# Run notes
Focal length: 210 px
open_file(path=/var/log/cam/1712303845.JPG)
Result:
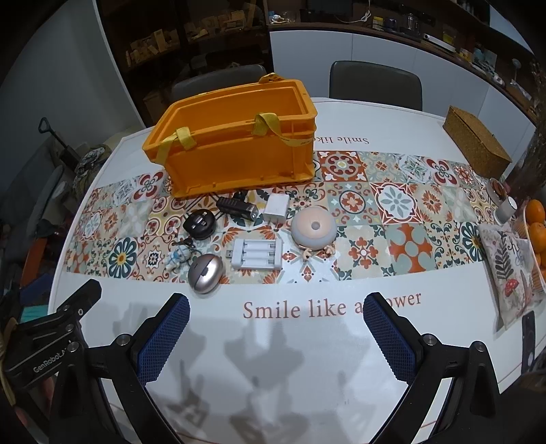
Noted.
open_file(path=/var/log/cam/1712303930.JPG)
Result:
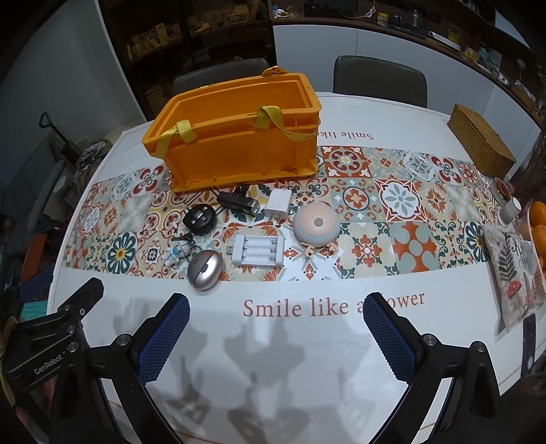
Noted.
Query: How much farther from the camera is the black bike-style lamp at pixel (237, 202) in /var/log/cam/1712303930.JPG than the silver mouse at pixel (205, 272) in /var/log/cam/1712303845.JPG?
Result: 4.7 cm
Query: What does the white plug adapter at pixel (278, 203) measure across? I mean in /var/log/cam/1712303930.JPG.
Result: 3.7 cm
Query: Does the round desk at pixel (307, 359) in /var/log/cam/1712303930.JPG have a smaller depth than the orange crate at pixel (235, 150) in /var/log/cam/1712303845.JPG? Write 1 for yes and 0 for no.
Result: 1
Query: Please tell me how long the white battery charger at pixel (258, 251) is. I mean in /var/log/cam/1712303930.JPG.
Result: 7.6 cm
